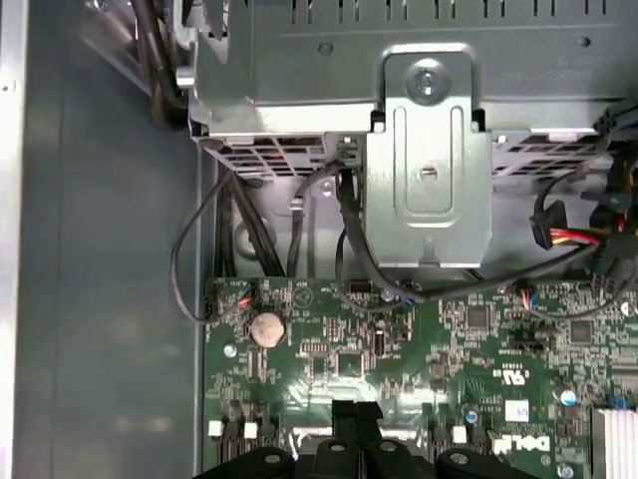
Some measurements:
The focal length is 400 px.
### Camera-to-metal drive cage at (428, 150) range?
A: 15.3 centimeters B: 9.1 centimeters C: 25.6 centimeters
A

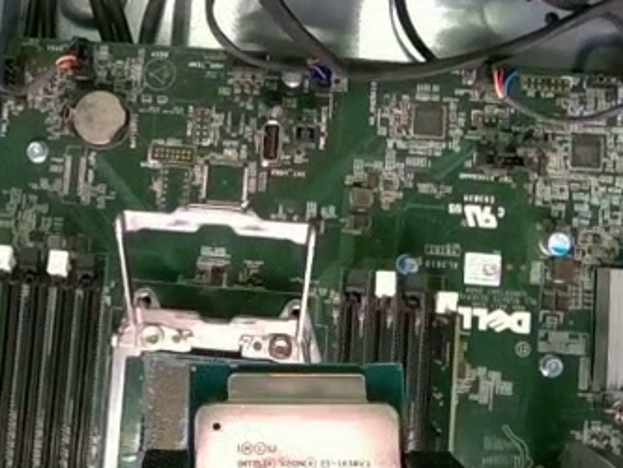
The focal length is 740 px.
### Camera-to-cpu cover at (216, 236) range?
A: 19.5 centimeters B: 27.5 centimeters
B

